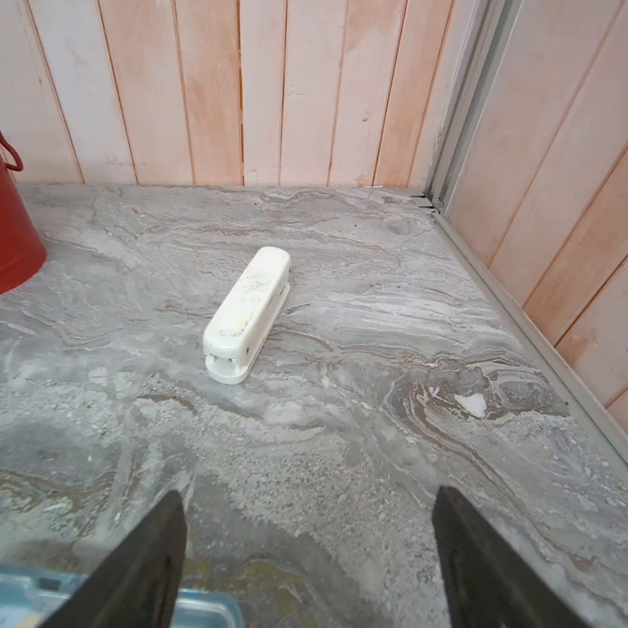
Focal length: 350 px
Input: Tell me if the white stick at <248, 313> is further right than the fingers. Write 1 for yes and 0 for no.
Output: 0
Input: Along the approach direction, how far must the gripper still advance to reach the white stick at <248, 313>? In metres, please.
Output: The white stick at <248, 313> is 0.146 metres ahead.
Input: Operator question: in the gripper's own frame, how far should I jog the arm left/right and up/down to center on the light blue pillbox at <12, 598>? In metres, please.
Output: Move 0.125 metres left and 0.077 metres down.
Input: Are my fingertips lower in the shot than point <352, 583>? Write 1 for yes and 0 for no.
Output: 0.
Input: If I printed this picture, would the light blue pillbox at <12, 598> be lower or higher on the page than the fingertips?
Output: The light blue pillbox at <12, 598> is lower in the picture.
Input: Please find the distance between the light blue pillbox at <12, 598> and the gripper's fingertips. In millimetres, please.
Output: Something like 148 millimetres.
